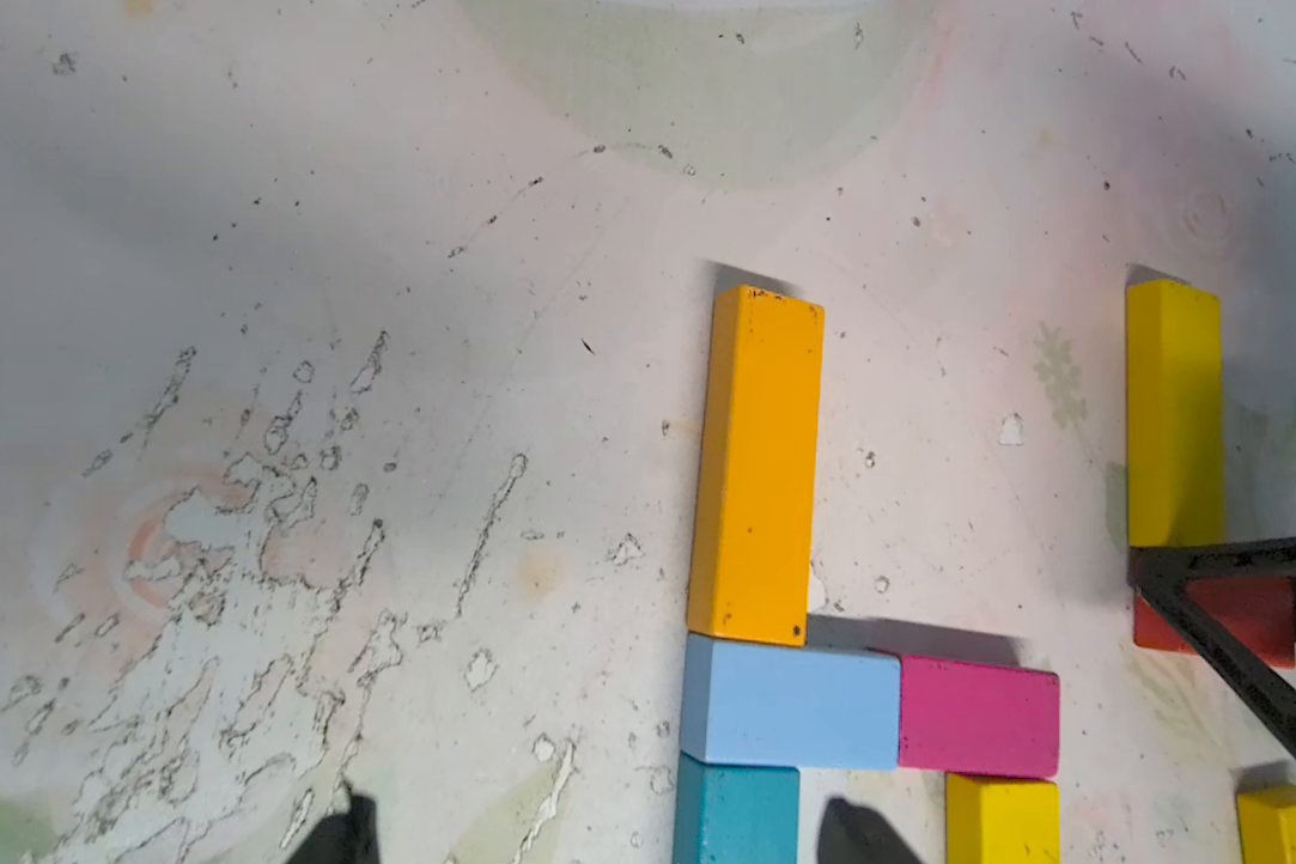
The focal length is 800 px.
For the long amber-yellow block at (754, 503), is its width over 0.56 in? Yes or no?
Yes

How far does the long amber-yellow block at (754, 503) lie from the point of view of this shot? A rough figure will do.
8 in

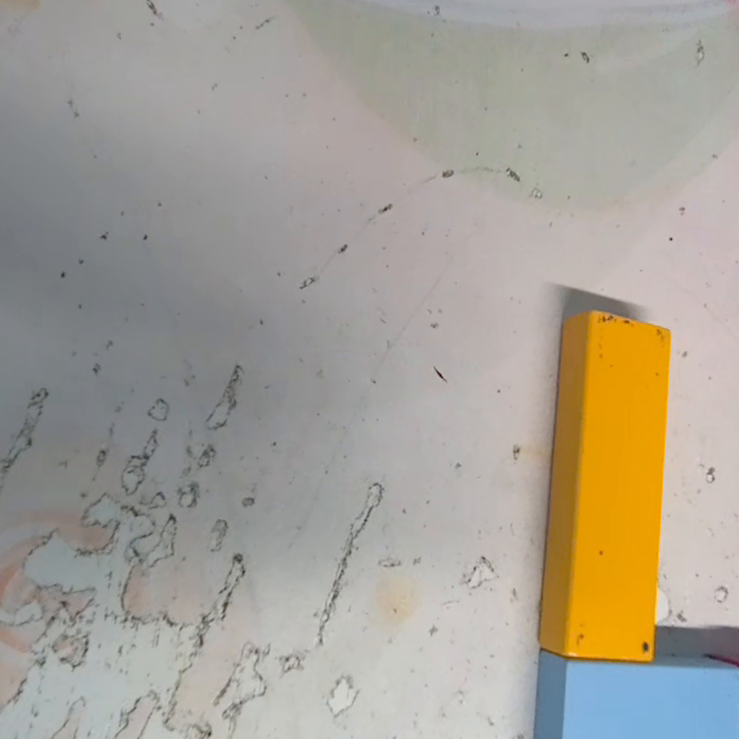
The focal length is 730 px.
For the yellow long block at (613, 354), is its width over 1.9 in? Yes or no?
No

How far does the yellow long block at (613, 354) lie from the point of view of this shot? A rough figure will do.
8 in

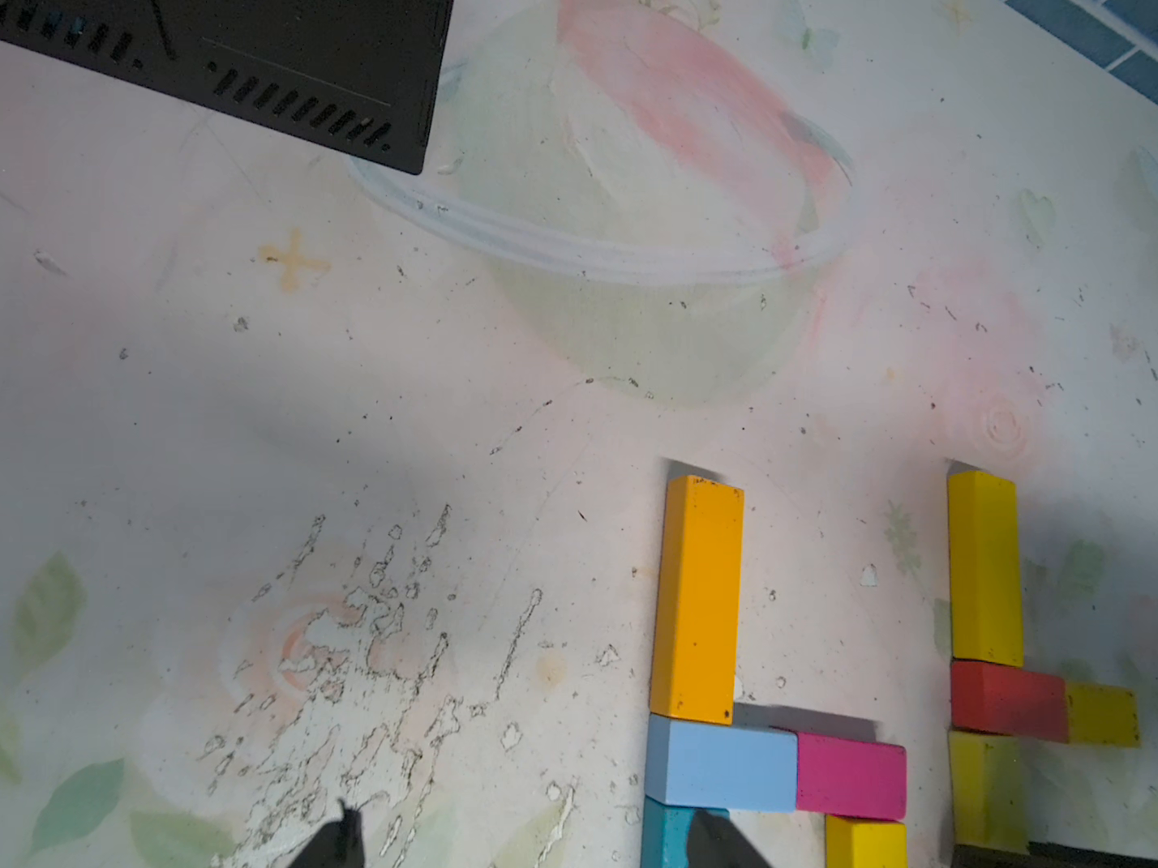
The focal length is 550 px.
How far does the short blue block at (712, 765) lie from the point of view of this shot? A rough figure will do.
8 in

